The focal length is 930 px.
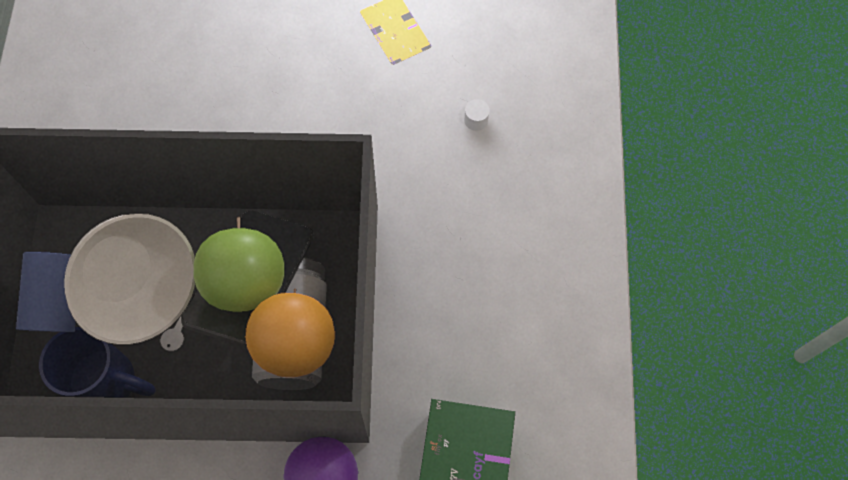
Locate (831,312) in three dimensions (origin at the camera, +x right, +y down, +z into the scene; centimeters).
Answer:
(82.5, 14.7, 188.7)

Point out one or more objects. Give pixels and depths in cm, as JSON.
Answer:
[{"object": "mug", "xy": [85, 365], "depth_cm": 95.8}, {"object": "cylinder", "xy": [44, 293], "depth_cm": 84.5}]

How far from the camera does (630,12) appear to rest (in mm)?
2143

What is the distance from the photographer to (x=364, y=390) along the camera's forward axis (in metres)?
0.832

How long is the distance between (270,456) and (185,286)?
197 mm

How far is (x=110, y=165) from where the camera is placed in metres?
0.929

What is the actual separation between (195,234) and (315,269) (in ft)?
0.524

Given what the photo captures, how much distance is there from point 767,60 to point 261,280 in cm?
163.3

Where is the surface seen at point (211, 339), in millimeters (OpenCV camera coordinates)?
(-222, 104, 974)

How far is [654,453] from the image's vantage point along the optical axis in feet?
5.844

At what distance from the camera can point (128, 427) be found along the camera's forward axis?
0.874 metres

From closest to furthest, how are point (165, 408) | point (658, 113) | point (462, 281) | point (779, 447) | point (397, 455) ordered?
point (165, 408) → point (397, 455) → point (462, 281) → point (779, 447) → point (658, 113)

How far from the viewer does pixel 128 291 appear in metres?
0.872

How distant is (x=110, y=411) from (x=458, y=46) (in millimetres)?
578

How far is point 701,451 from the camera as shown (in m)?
1.783

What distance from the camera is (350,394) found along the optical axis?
0.954 m

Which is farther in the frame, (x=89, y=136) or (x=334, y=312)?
(x=334, y=312)

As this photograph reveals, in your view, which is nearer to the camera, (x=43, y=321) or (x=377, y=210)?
(x=43, y=321)
